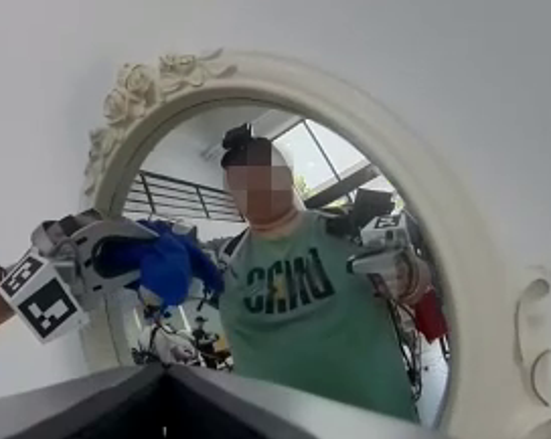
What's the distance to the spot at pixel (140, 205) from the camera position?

Around 45.0 cm.

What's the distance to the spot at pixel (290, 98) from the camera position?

Around 31.4 cm.

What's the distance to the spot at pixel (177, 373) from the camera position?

Around 9.3 cm.

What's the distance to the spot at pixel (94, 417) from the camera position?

Around 5.8 cm.

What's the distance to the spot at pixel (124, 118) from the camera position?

Around 37.9 cm.

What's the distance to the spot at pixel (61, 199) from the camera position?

Around 48.3 cm.

